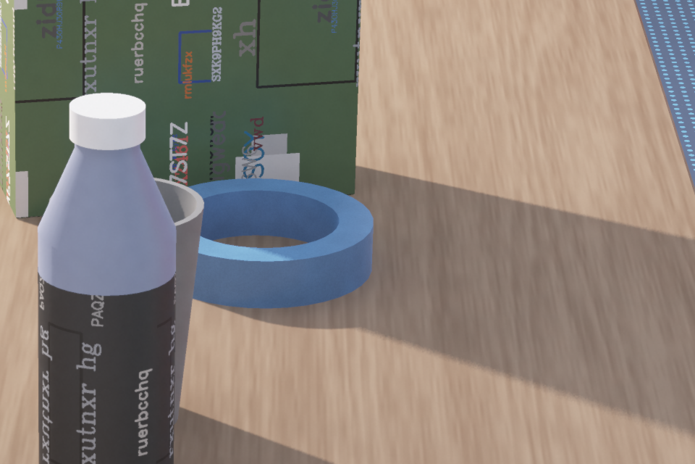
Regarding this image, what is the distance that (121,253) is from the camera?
1.27m

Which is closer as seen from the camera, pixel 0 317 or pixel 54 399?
pixel 54 399

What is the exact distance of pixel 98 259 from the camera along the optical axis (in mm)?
1270

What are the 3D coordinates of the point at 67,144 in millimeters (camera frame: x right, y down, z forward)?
(-140, -44, 1618)

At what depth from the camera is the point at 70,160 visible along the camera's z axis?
1.28 m

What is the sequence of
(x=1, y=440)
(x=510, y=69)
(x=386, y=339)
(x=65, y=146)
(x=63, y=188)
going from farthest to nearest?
(x=510, y=69) → (x=65, y=146) → (x=386, y=339) → (x=1, y=440) → (x=63, y=188)

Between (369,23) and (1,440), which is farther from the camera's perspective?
(369,23)

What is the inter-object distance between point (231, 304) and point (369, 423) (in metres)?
0.14

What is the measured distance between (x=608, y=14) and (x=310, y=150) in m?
0.37

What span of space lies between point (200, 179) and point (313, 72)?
7.9 centimetres

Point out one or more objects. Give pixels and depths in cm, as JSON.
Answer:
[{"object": "bottle", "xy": [106, 297], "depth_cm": 127.6}]

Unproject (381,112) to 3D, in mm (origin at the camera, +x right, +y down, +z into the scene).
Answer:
(19, -66, 1791)

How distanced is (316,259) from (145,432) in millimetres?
244

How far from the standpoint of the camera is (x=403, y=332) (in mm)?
1508

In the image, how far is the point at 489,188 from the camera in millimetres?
1686

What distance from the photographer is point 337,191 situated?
1.67 meters

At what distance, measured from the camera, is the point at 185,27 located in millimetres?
1612

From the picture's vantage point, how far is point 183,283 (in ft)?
4.50
